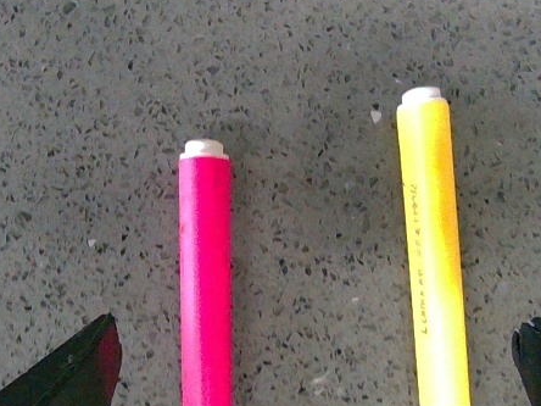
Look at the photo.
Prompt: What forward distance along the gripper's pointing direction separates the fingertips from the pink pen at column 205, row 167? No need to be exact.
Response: 2 inches

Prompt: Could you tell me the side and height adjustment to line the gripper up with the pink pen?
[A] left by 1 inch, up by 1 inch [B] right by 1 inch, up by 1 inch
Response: A

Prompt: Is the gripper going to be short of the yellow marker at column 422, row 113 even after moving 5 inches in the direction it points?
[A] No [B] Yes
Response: A

